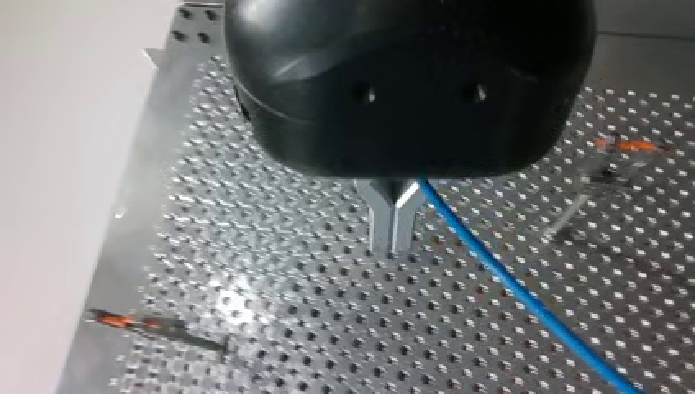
Depth order question: does pixel column 430, row 360 come after pixel column 120, row 207 going away from the camera? Yes or no?
Answer: No
Looking at this photo, what's the depth of pixel column 268, row 320? [m]
Answer: 0.434
distance camera pixel column 277, row 370
[m]
Answer: 0.419
What is the distance between pixel column 268, row 320 and pixel column 277, row 370, measured point to point? [m]
Answer: 0.042
what is distance of pixel column 628, row 232 to the camera
[m]
Answer: 0.435
